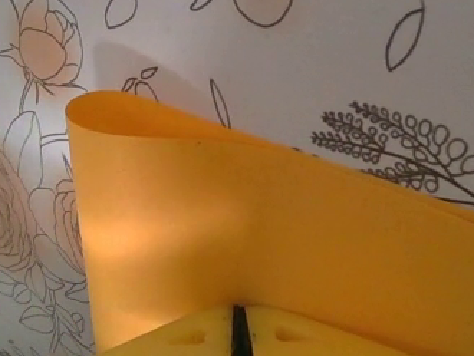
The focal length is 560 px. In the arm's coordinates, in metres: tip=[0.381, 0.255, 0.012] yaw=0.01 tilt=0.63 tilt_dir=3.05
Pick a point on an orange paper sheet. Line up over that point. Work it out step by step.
Orange paper sheet: pixel (204, 214)
Where the gripper would land: (245, 328)
Gap right in the picture ≈ -0.004 m
Gap up in the picture ≈ 0.023 m
Picture right, in the arm's axes = (cos(yaw), sin(yaw)) = (cos(0.01), sin(0.01)) = (1.000, 0.010)
Picture up, in the arm's axes = (-sin(yaw), cos(yaw)) = (-0.010, 1.000)
Move = gap right × picture right + gap up × picture up = -0.004 × (1.000, 0.010) + 0.023 × (-0.010, 1.000) = (-0.004, 0.023) m
Goal = tip + move = (0.381, 0.255) + (-0.004, 0.023) = (0.377, 0.278) m
Length of the move = √((-0.004)² + 0.023²) = 0.023 m
Lined up before moving (within 0.02 m)? 0.023 ≥ 0.02, so no
